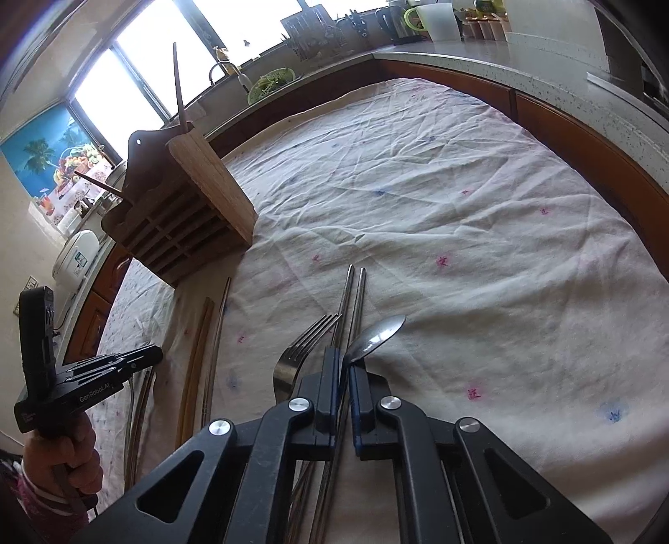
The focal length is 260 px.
Seen from the camera, pixel (397, 393) lies at a depth of 119 millimeters.
In terms of distance to the camera, between pixel (428, 304) and pixel (495, 119) the larger belongs to pixel (495, 119).
Looking through the camera, pixel (212, 124) is about 1360 millimeters away.
The distance from the camera to pixel (356, 163) is 261 millimeters.
Looking through the camera, pixel (267, 279) is about 212 millimeters away.
Relative to the camera, pixel (246, 281) sits at a depth of 223 millimeters.
The 3D distance between pixel (397, 393) and pixel (212, 124) comes to 1944 millimeters.
